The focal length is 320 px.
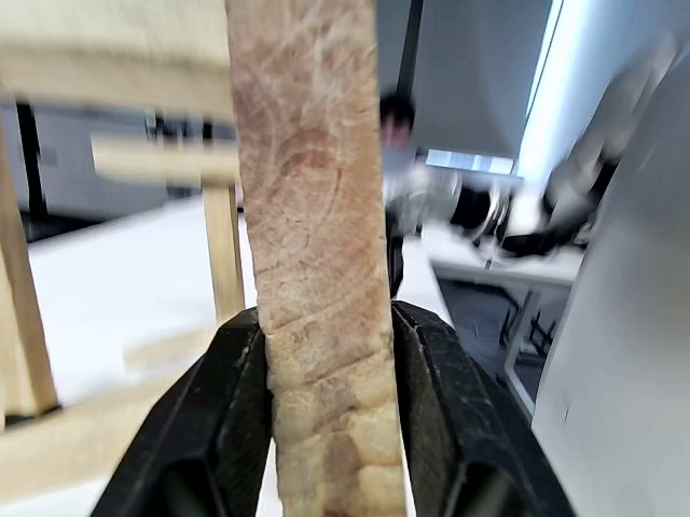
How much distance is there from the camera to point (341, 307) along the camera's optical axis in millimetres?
72

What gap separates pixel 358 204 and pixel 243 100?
0.03m

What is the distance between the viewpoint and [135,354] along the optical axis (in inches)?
11.29

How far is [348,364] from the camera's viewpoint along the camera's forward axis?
7.3 cm

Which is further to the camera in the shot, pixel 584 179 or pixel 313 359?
pixel 584 179

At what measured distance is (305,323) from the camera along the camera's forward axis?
73 millimetres

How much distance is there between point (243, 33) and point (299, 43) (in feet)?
0.04

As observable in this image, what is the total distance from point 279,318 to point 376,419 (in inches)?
1.23

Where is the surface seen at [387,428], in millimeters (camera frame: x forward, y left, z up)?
(72, -9, -32)

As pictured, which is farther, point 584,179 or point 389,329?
point 584,179

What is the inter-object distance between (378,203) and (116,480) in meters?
0.07

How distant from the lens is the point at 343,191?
7.1 centimetres

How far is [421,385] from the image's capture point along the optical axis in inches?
2.56

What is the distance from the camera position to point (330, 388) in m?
0.07

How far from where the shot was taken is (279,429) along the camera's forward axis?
7.5 centimetres

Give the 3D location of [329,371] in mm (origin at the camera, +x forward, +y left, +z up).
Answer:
(73, 4, -20)
